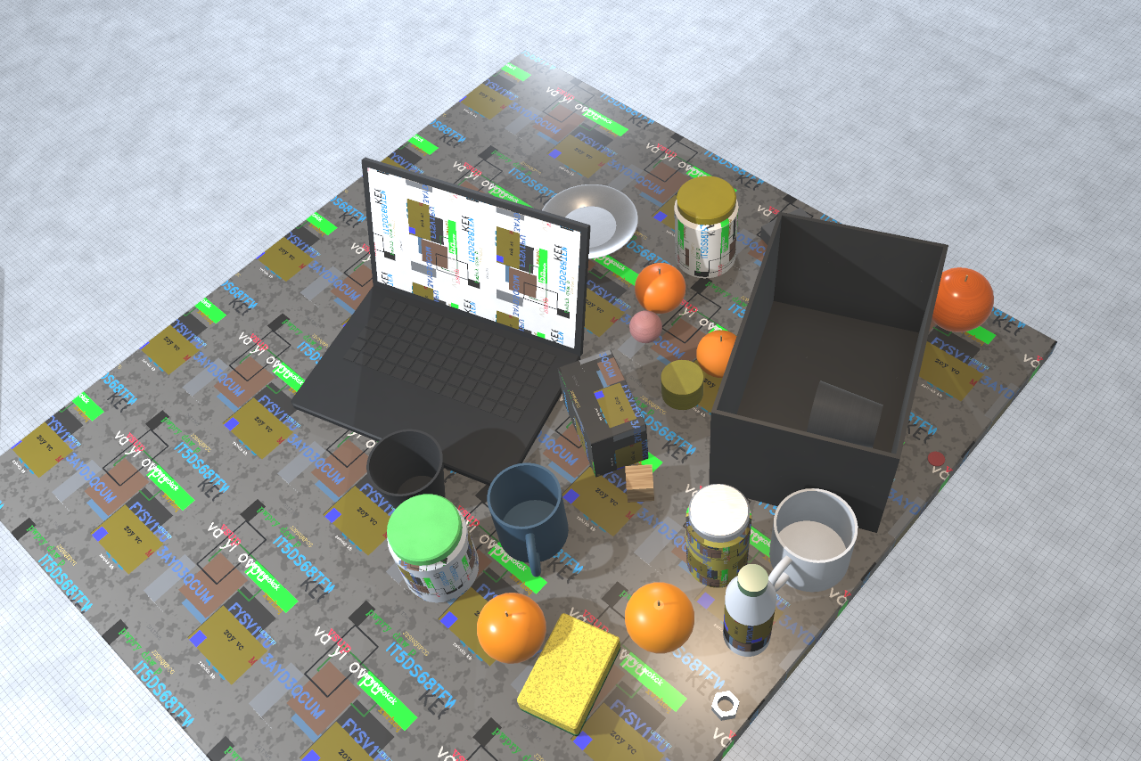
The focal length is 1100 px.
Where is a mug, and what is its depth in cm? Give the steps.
Pixel: (526, 506)
Edges: (514, 465), (544, 559)
Size in the image = √((544 - 514)² + (559 - 465)²) = 99 px
Real size ≈ 11.4 cm
Depth = focal length · real size / size in the image = 1100 · 11.4 / 99 = 126.7 cm
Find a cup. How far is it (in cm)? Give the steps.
Pixel: (844, 415)
Edges: (813, 406), (878, 422)
Size in the image = √((878 - 813)² + (422 - 406)²) = 67 px
Real size ≈ 7.6 cm
Depth = focal length · real size / size in the image = 1100 · 7.6 / 67 = 124.8 cm
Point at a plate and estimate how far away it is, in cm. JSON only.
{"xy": [598, 212], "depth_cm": 158.1}
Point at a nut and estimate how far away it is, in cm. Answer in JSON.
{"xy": [728, 698], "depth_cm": 116.7}
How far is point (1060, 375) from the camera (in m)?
2.08
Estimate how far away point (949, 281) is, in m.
1.37
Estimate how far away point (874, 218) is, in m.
2.33
